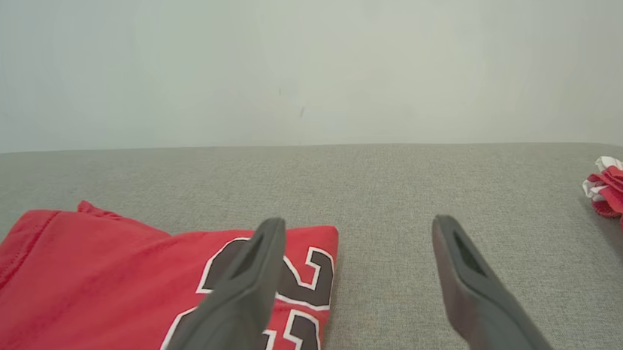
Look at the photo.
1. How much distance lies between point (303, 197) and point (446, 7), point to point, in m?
Roughly 0.378m.
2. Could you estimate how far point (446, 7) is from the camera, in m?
Roughly 0.535m.
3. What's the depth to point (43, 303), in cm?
Roughly 22.3cm.
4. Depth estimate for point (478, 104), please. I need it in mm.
Roughly 576mm.
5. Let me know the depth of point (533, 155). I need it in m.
Roughly 0.395m.
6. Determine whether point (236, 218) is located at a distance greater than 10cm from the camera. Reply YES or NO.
YES.
